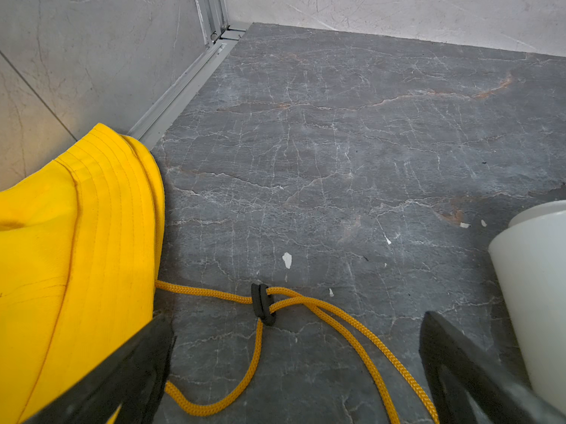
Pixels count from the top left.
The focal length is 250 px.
**In the direction the gripper is pointing, how far off is the yellow hat near 32,265? Reply in plain English.**
Around 0.048m forward.

**Side offset from my fingertips to the yellow hat near 32,265? Reply in plain English.**
Close to 0.151m left.

